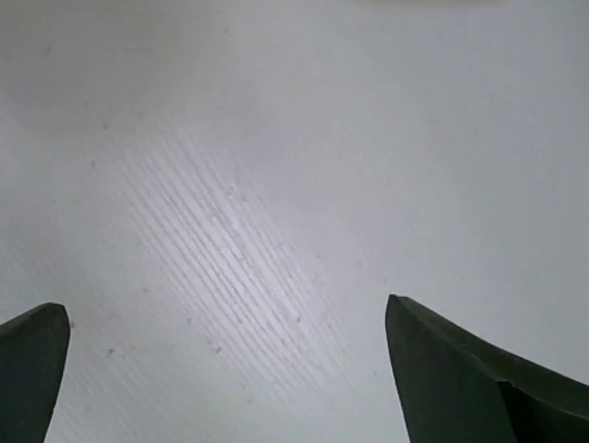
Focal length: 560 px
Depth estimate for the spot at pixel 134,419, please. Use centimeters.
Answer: Approx. 26.7 centimeters.
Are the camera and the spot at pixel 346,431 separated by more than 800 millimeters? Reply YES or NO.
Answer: NO.
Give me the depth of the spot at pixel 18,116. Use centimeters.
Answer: Approx. 24.6 centimeters.
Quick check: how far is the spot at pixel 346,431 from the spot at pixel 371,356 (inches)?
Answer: Approx. 1.8 inches.
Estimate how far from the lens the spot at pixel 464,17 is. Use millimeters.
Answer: Approx. 382 millimeters.
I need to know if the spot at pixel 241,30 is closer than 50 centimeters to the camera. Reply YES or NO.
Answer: YES.
